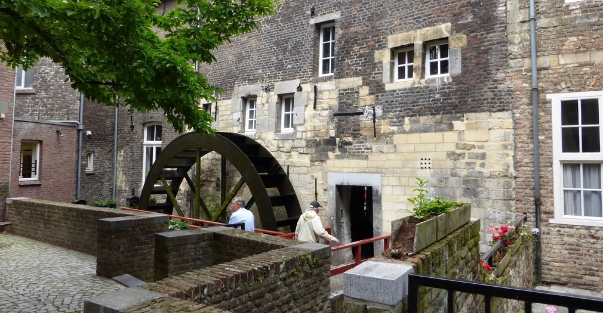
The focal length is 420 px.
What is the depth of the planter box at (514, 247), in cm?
608.2
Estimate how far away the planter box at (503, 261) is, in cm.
548.0
